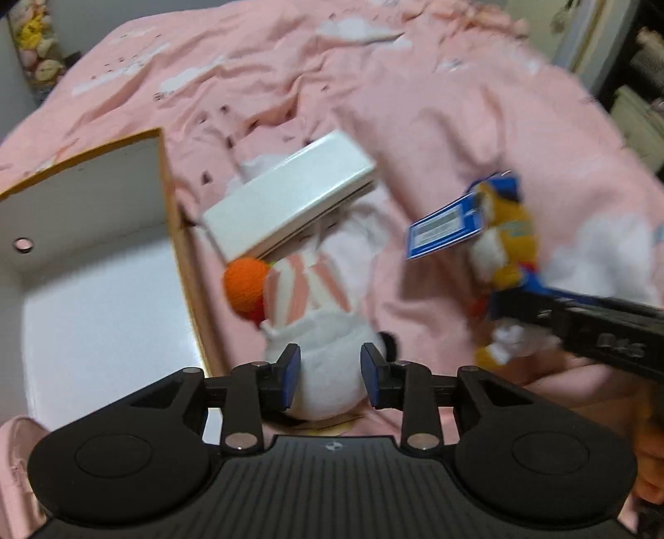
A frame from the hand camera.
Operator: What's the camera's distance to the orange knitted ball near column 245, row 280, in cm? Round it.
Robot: Somewhere near 22 cm.
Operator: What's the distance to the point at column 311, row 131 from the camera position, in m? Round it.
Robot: Close to 0.30 m.
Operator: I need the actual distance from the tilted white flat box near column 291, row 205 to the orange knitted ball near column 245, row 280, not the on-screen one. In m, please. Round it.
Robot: That's roughly 0.08 m.
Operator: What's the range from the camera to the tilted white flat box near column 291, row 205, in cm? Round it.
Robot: About 25 cm.
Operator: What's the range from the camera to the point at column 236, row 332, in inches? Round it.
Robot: Depth: 9 in.
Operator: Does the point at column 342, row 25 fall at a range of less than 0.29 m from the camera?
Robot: No.
